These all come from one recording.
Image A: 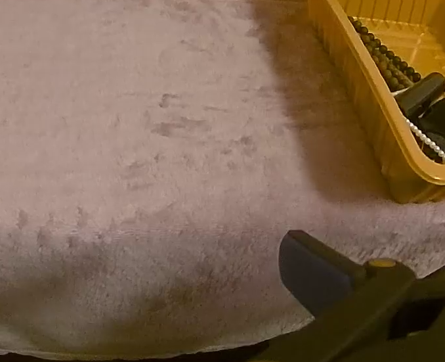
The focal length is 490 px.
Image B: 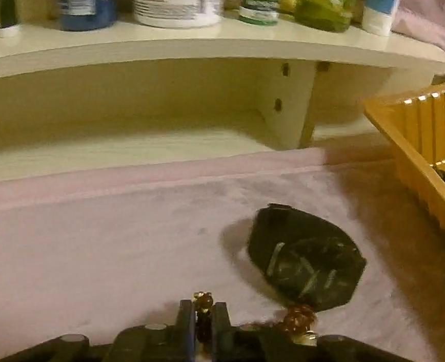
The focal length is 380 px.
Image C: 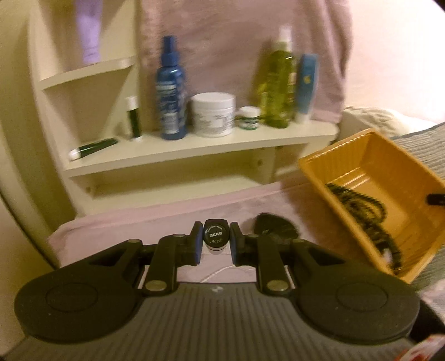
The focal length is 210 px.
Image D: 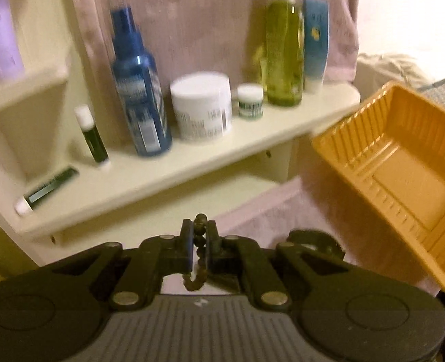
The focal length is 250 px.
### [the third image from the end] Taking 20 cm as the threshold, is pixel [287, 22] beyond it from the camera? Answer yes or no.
Yes

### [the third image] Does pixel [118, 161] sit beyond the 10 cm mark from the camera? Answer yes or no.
Yes

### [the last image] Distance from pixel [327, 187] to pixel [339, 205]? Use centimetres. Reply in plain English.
The vector from pixel [339, 205] to pixel [327, 187] has a length of 3.2 cm.

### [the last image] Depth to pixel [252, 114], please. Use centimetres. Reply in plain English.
The distance between the lens and pixel [252, 114] is 28.6 cm.

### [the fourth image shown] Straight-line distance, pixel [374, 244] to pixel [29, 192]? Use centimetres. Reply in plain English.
Measured point to point, pixel [374, 244] and pixel [29, 192] are 38.3 cm apart.

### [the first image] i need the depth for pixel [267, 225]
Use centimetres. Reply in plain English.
Pixel [267, 225] has a depth from the camera of 27.8 cm.

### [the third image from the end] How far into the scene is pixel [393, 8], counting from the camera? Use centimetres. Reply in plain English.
Pixel [393, 8] sits 28.7 cm from the camera.

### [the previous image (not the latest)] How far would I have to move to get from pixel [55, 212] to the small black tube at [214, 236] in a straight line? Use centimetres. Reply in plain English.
The Euclidean distance from pixel [55, 212] to the small black tube at [214, 236] measures 42.6 cm.

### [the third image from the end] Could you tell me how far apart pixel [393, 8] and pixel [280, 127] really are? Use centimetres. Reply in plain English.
Between pixel [393, 8] and pixel [280, 127], the distance is 15.0 cm.

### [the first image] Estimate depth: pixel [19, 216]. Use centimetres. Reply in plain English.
The distance from the camera to pixel [19, 216] is 24.3 cm.

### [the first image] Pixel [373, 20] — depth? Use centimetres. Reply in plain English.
The scene depth at pixel [373, 20] is 44.4 cm.

